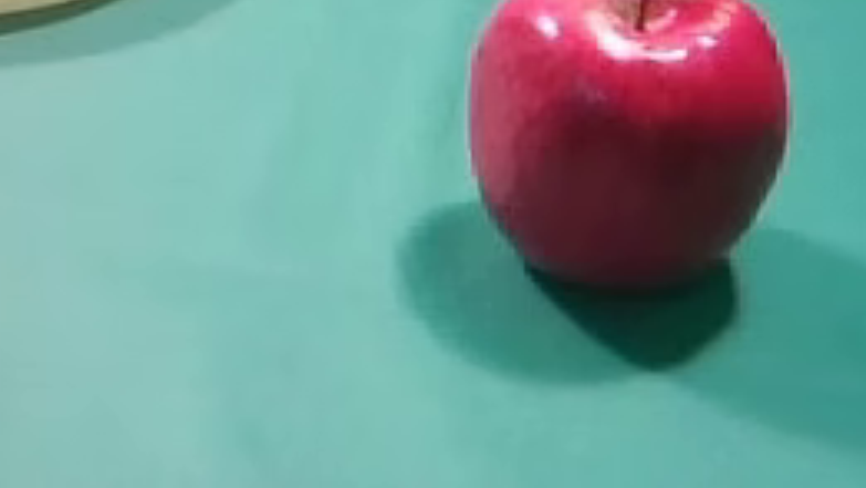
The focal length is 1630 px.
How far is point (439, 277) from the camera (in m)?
0.411
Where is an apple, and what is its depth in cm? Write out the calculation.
Position in the image: (632, 84)
Edge pixels: (472, 122), (788, 122)
Apparent size = 788 - 472 = 316 px
Physical size ≈ 7.6 cm
Depth = focal length × physical size / apparent size = 1630 × 7.6 / 316 = 39.2 cm
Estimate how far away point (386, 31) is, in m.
0.514
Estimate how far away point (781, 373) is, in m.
0.394
